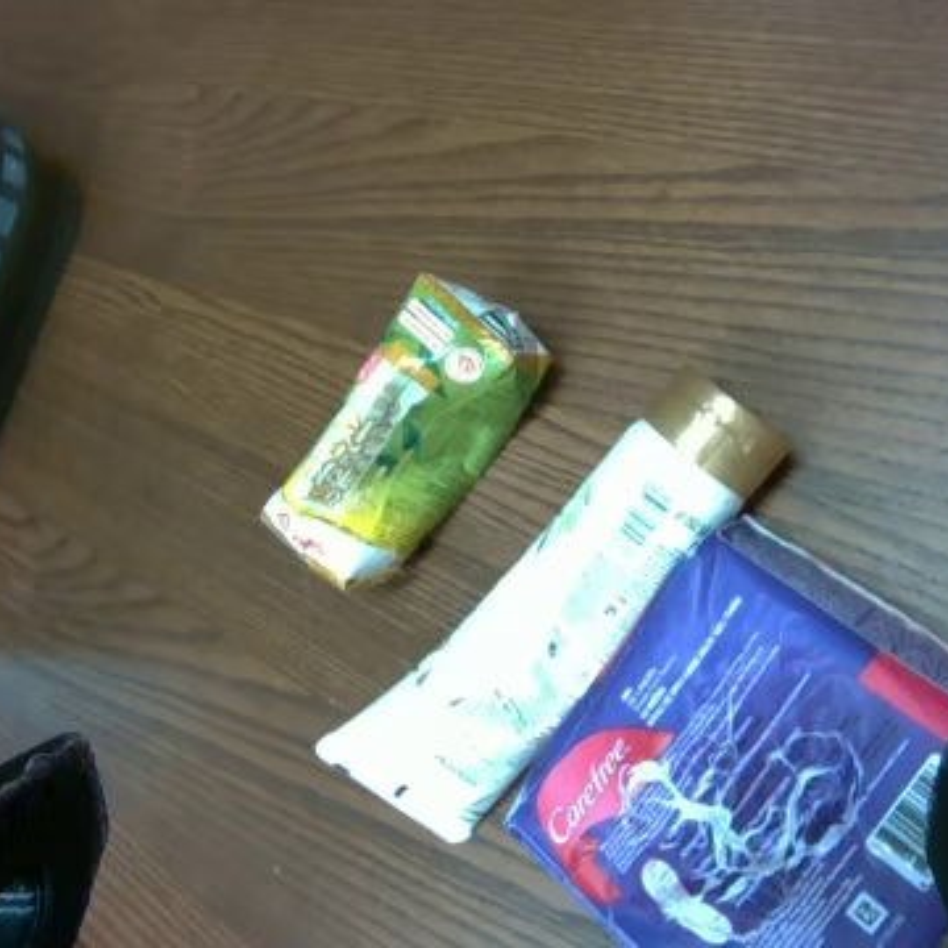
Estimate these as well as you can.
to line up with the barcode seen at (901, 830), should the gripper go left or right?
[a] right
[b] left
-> a
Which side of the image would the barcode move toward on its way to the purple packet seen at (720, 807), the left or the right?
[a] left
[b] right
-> a
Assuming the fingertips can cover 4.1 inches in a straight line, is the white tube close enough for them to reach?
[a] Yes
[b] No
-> b
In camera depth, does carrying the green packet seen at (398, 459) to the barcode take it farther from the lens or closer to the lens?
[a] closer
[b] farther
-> a
